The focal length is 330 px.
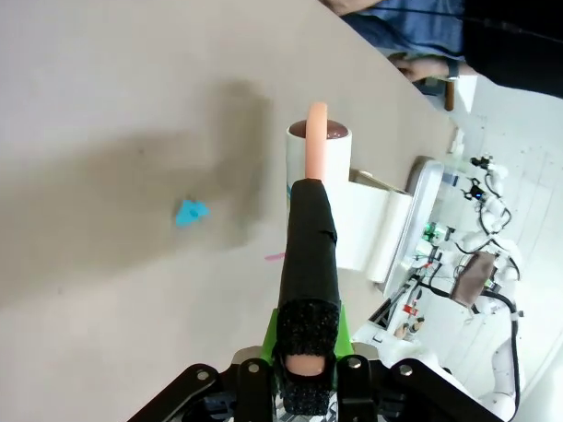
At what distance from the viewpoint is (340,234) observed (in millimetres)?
371

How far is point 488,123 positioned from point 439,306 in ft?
7.155

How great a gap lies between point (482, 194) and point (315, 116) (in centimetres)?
210.9

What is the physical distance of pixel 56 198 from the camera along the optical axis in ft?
0.487

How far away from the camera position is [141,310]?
0.224 meters

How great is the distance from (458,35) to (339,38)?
306mm

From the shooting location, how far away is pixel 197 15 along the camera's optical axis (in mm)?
174

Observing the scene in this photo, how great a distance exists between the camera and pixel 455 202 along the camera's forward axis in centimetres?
305.4

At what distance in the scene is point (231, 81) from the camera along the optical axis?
21.9 cm

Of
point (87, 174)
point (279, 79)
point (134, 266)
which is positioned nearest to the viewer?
point (87, 174)

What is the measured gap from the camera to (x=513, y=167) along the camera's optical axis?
2.940 meters

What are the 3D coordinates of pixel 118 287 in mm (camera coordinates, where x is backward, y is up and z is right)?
(-201, -50, -109)

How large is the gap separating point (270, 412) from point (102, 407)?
225 millimetres

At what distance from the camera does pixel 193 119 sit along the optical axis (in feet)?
0.675

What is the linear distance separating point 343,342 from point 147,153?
15.1 centimetres

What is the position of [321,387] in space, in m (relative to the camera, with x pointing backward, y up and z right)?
(-0.107, -0.062, 0.014)

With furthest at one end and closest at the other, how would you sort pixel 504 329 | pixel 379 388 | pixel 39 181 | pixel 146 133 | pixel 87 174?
1. pixel 504 329
2. pixel 146 133
3. pixel 87 174
4. pixel 39 181
5. pixel 379 388

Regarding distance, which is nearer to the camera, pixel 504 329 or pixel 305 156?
pixel 305 156

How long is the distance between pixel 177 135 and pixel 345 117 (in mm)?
225

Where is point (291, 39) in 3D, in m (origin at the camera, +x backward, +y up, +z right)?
(-0.249, 0.141, 0.008)

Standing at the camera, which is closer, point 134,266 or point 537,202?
point 134,266

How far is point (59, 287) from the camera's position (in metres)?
0.163

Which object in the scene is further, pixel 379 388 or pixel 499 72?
pixel 499 72
